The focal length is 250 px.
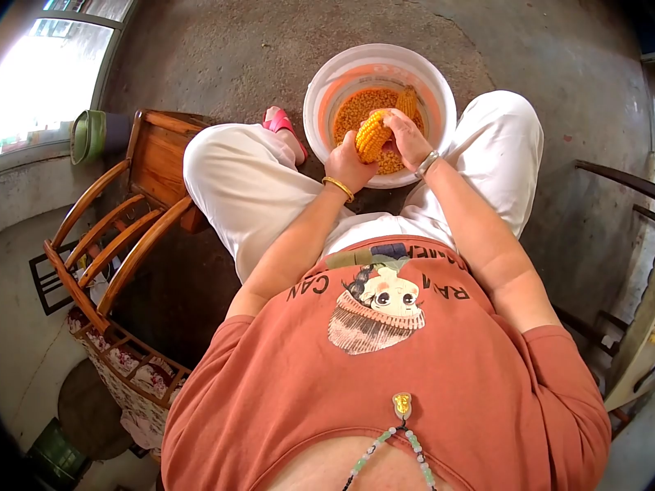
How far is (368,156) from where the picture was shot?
1.353ft

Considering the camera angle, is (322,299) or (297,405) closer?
(297,405)

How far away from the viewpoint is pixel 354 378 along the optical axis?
182mm

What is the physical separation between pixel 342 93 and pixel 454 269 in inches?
21.67

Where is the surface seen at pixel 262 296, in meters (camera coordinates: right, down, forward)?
(-0.091, 0.070, 0.339)

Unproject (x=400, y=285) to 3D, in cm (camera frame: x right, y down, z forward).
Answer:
(7.8, 4.3, 25.9)

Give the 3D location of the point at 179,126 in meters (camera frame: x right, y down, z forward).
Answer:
(-0.396, -0.313, 0.527)

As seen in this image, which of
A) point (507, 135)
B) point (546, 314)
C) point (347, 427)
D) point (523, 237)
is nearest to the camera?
point (347, 427)

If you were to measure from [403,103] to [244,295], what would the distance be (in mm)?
576

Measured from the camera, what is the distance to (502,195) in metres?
0.31

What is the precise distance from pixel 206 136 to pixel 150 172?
1.320ft

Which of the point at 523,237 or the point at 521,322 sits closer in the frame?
the point at 521,322

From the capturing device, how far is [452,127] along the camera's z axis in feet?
1.36

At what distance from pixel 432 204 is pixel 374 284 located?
225 millimetres

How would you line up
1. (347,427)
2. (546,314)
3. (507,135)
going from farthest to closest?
1. (507,135)
2. (546,314)
3. (347,427)

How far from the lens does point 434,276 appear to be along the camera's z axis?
0.897 ft

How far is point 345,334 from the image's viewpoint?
0.704 ft

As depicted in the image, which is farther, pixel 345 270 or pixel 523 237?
pixel 523 237

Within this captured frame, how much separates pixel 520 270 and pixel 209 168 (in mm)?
483

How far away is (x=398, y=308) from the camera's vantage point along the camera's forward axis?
0.766ft

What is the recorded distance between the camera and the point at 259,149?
1.416 feet

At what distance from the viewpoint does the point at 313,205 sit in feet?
1.35

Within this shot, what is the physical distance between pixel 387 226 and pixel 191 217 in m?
0.51
